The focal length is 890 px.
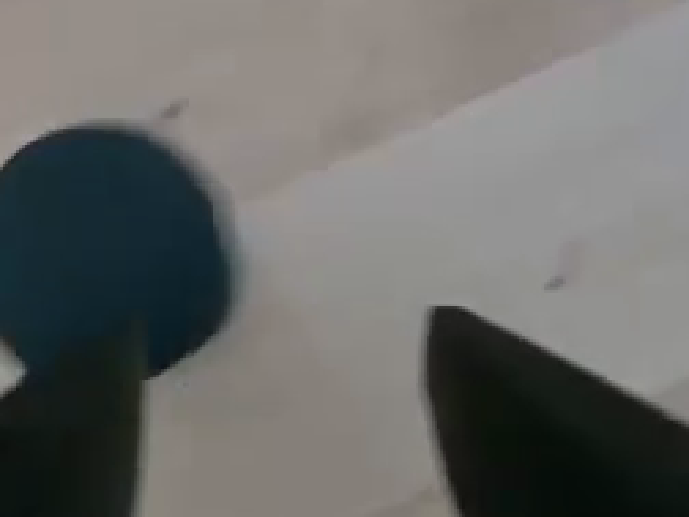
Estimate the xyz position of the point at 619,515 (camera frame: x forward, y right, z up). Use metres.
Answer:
(0.072, 0.020, -0.019)

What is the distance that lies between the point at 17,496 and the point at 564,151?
8.69 inches

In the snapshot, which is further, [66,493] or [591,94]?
[591,94]

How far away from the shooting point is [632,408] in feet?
0.275

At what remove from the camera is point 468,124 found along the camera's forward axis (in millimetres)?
256

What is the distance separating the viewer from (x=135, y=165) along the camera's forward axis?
15.0 centimetres

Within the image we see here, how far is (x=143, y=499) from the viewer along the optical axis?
23.7cm

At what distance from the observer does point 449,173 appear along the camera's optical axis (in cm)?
25.4

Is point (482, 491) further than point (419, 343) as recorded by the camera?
No

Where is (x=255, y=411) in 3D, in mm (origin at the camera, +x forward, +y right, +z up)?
(243, -25, -41)

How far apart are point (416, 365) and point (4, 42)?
0.148 m

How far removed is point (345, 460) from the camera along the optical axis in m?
0.245

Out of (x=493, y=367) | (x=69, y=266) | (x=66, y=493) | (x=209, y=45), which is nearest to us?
(x=66, y=493)

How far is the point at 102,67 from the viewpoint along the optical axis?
244 millimetres

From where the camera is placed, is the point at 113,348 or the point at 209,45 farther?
the point at 209,45

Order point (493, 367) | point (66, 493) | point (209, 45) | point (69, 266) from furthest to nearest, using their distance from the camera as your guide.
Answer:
point (209, 45) → point (69, 266) → point (493, 367) → point (66, 493)

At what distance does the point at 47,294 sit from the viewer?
0.147m

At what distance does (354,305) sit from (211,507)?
66mm

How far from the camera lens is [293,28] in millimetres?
252

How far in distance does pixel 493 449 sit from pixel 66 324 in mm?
83

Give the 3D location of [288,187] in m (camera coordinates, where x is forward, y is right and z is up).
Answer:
(0.248, -0.016, 0.020)

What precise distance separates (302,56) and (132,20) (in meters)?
0.050

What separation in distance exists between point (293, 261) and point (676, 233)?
0.106 metres
